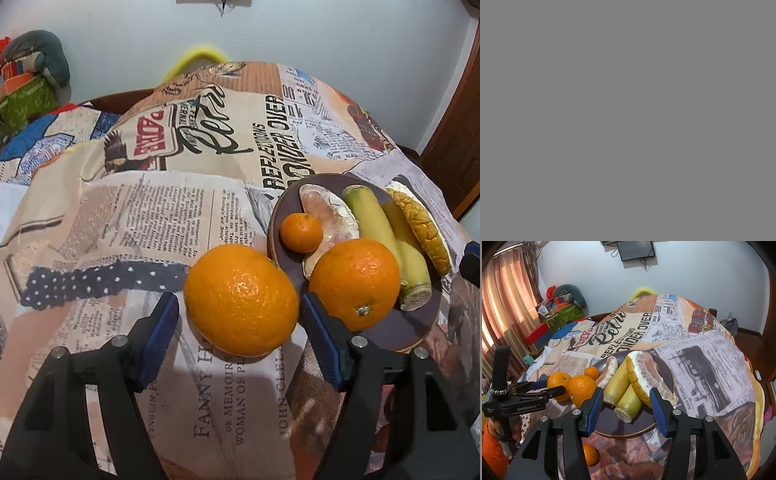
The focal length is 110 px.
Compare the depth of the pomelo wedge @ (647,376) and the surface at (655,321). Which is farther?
surface at (655,321)
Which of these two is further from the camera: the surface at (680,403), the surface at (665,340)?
surface at (665,340)
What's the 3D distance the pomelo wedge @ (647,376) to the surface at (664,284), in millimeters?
1400
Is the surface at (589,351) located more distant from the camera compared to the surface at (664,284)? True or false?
False
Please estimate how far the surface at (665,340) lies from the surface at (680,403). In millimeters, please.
190
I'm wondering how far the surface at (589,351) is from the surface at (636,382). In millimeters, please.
223
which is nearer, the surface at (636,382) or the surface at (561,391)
surface at (636,382)
